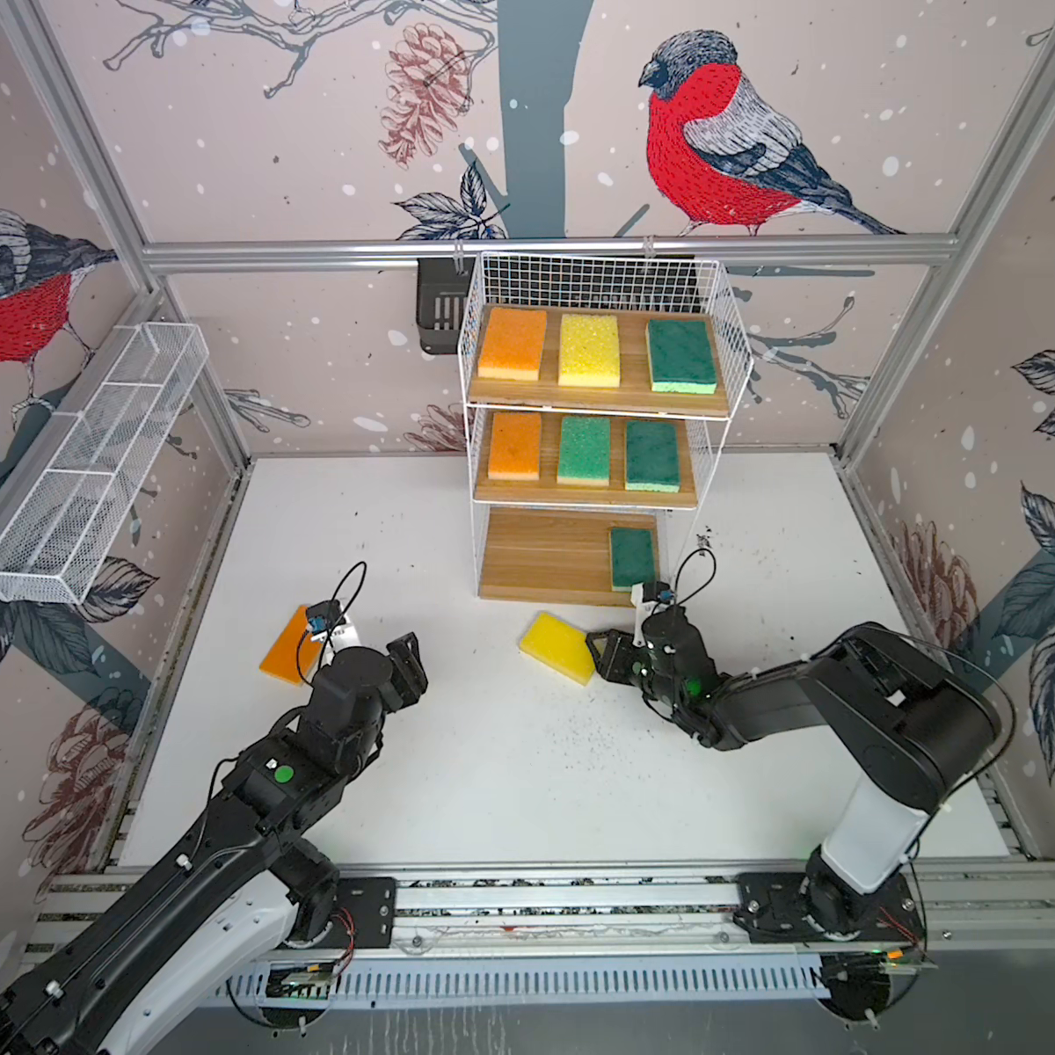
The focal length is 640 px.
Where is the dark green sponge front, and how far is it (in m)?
(651, 447), 0.861 m
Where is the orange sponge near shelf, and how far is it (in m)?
(513, 450), 0.873 m
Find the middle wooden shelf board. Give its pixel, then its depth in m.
(547, 489), 0.858 m
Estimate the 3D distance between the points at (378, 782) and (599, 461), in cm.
52.2
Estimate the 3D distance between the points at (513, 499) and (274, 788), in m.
0.44
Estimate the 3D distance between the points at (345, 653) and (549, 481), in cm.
36.7
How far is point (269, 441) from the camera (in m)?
1.25
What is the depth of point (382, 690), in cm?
59.0
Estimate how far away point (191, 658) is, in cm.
97.0
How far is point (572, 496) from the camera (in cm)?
84.7
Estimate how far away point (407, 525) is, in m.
1.12
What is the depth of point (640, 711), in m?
0.91
